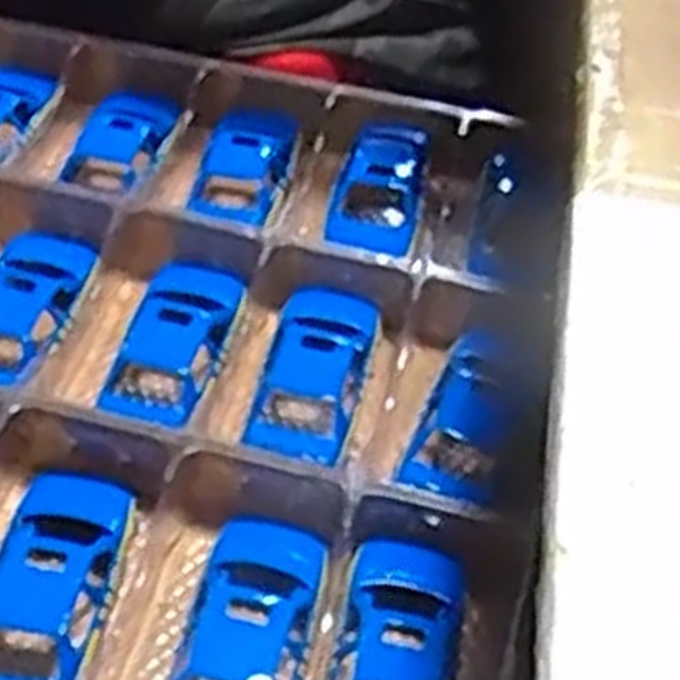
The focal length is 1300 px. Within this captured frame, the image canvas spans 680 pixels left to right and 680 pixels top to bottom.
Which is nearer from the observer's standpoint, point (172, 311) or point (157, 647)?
point (157, 647)

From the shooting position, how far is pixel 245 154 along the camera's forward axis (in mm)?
762

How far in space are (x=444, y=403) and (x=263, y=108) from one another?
0.25 meters

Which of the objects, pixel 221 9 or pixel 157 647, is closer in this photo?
pixel 157 647

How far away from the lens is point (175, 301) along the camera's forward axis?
2.113 ft

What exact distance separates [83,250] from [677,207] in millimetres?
376

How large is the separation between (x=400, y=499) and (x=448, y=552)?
0.03m

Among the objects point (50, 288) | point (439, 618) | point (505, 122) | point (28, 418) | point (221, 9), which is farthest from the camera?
point (221, 9)

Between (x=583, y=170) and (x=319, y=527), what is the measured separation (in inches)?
8.47

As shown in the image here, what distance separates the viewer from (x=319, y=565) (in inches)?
22.22

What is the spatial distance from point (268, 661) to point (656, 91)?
25.9 cm

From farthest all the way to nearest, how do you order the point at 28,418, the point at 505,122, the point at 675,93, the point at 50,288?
the point at 505,122 > the point at 50,288 > the point at 28,418 > the point at 675,93

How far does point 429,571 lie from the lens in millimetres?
566

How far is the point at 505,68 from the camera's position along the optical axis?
1.09 metres

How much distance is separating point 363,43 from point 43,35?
30.4 centimetres

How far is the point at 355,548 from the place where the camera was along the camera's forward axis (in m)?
0.56

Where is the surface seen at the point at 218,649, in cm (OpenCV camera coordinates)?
(-4.8, 12.2, 50.8)

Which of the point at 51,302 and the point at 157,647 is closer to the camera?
the point at 157,647

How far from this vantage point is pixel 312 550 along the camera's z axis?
56.5 centimetres

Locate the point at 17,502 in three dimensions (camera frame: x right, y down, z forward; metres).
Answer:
(-0.150, 0.076, 0.595)

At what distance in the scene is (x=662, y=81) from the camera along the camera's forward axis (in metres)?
0.47

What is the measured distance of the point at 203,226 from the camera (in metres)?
0.69

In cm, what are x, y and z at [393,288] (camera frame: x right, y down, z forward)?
(2.8, -2.7, 68.0)
